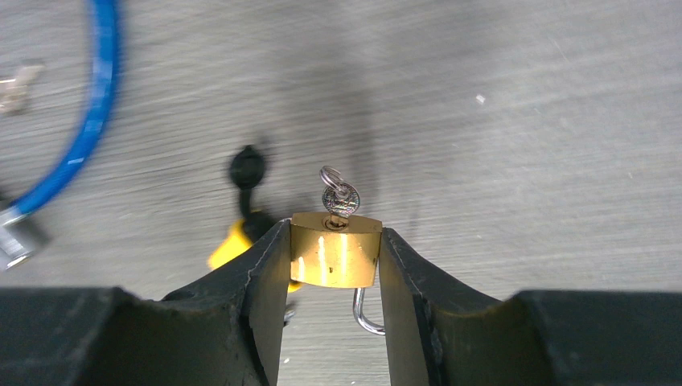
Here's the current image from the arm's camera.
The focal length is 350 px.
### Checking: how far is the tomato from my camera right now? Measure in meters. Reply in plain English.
This photo doesn't show any tomato.

